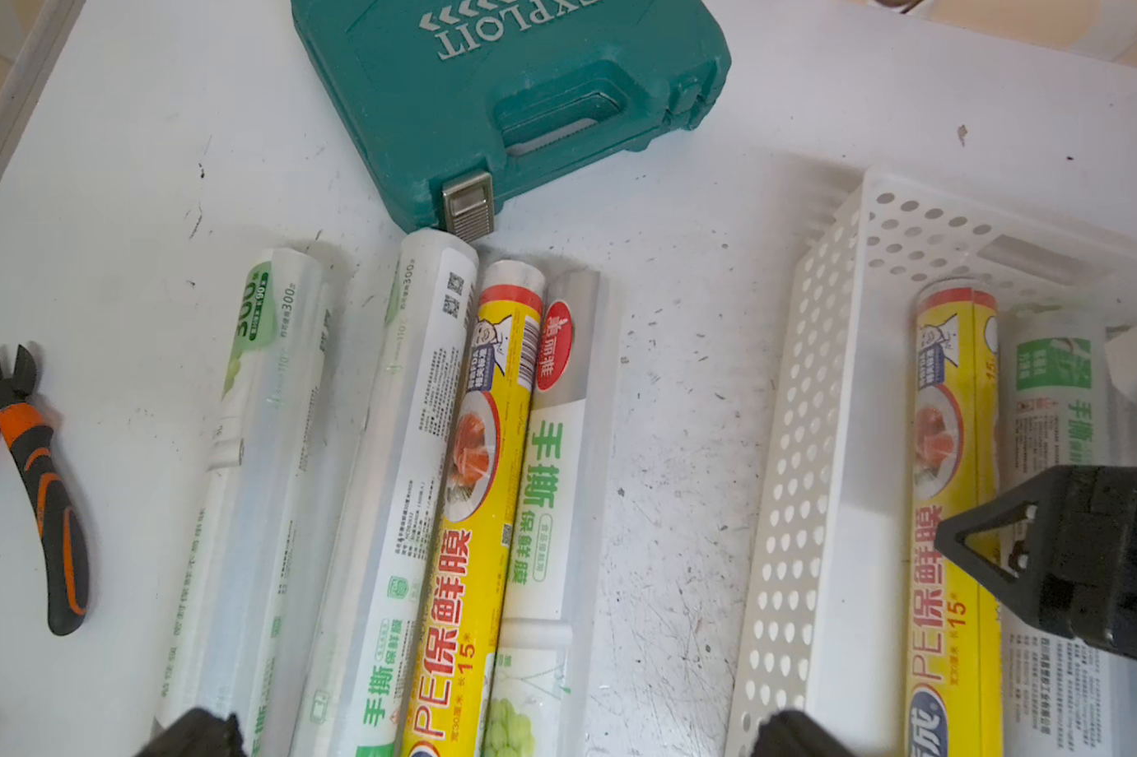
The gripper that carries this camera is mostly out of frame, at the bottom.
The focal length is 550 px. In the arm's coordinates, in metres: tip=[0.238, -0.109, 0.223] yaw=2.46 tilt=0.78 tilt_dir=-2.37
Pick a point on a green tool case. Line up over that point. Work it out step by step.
Green tool case: pixel (507, 55)
Going straight down, the gripper lands at: (453, 655)
Error right in the image: about 0.025 m
Error up in the image: about 0.327 m
Image right, in the arm's axes = (cos(yaw), sin(yaw)) = (cos(2.46), sin(2.46)) = (-0.777, 0.630)
Image up, in the arm's axes = (-sin(yaw), cos(yaw)) = (-0.630, -0.777)
Move = error right * image right + error up * image up = 0.025 * (-0.777, 0.630) + 0.327 * (-0.630, -0.777) = (-0.225, -0.238) m
Goal = tip + move = (0.238, -0.109) + (-0.225, -0.238) = (0.013, -0.347) m
Distance to move = sqrt((-0.225)^2 + (-0.238)^2) = 0.328 m
Lined up before moving (within 0.02 m)? 0.328 >= 0.02, so no
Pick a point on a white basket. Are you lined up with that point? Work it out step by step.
White basket: pixel (907, 234)
Going straight down, the gripper lands at: (453, 655)
Error right in the image: about 0.270 m
Error up in the image: about 0.224 m
Image right, in the arm's axes = (cos(yaw), sin(yaw)) = (cos(2.46), sin(2.46)) = (-0.777, 0.630)
Image up, in the arm's axes = (-sin(yaw), cos(yaw)) = (-0.630, -0.777)
Move = error right * image right + error up * image up = 0.270 * (-0.777, 0.630) + 0.224 * (-0.630, -0.777) = (-0.351, -0.004) m
Goal = tip + move = (0.238, -0.109) + (-0.351, -0.004) = (-0.113, -0.113) m
Distance to move = sqrt((-0.351)^2 + (-0.004)^2) = 0.351 m
Lined up (within 0.02 m)? 0.351 >= 0.02, so no
